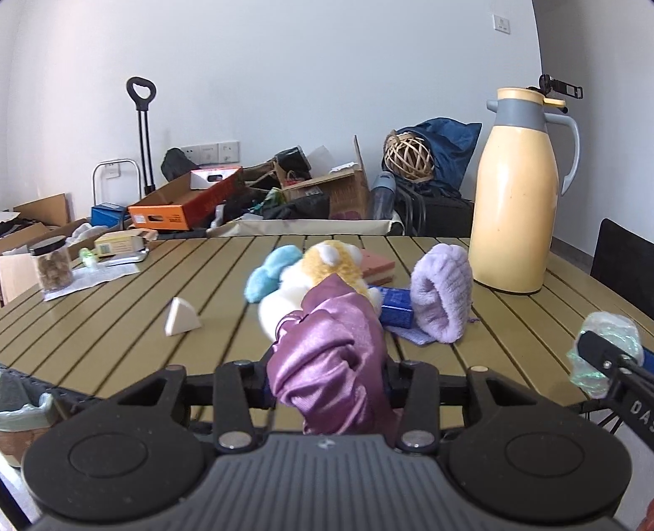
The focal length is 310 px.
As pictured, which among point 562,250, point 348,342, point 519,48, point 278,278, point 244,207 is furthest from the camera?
point 562,250

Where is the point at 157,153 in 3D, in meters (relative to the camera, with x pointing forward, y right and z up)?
(1.146, -0.731, 0.489)

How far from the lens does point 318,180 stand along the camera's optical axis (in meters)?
0.798

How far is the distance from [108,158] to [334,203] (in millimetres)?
1118

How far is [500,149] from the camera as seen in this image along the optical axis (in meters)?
0.382

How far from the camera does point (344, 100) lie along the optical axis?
1103mm

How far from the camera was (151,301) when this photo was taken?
407mm

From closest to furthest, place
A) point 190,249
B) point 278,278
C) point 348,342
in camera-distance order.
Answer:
point 348,342, point 278,278, point 190,249

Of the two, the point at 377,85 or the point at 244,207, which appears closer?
the point at 244,207

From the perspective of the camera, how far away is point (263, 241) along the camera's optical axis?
2.206ft

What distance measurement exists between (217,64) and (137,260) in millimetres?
934

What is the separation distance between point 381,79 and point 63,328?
126.6 centimetres

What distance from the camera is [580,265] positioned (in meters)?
1.892

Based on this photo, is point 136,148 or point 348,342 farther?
point 136,148

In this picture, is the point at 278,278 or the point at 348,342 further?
the point at 278,278

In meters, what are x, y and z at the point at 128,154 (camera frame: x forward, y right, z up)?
(1.132, -0.890, 0.504)

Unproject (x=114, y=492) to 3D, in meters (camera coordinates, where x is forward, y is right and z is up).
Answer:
(0.034, -0.038, -0.040)

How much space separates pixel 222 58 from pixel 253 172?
1.736ft

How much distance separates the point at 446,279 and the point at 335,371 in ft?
0.701

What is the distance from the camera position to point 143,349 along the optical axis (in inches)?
11.64

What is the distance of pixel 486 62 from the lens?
1028mm

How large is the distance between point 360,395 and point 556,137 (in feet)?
9.600

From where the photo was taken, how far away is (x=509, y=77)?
1.047 metres
